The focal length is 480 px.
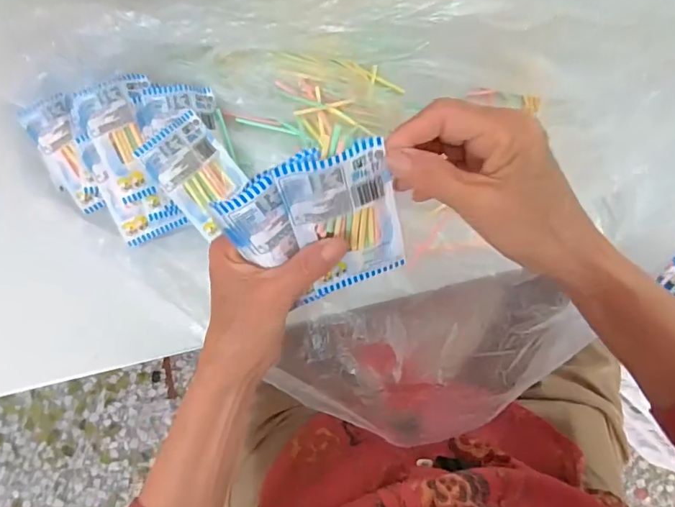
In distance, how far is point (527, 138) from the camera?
0.800 ft

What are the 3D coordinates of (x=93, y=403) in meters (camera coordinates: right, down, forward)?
(-0.521, 0.319, 1.021)

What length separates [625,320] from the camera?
262 millimetres

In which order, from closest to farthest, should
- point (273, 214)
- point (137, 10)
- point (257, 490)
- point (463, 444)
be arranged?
point (273, 214) < point (137, 10) < point (463, 444) < point (257, 490)

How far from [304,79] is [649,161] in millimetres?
313

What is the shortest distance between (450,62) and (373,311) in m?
0.219

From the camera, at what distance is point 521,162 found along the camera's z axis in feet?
0.801

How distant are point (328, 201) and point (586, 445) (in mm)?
409

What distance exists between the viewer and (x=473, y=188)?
9.93 inches

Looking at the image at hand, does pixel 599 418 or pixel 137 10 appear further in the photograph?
pixel 599 418

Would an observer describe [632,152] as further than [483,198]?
Yes

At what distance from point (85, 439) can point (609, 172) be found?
3.512ft

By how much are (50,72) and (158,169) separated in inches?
4.35

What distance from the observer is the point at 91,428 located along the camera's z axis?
101.3 cm

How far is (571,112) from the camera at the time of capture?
1.430 feet

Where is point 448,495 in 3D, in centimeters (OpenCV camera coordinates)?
(6.9, 14.9, 29.7)

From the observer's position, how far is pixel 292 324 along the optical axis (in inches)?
15.81

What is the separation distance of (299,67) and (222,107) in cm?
8.4

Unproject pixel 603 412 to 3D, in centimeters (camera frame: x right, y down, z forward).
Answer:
(27.3, 16.3, 49.6)

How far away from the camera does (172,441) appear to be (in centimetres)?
30.1

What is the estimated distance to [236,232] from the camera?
0.926ft

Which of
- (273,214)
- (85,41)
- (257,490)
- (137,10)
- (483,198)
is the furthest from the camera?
(257,490)
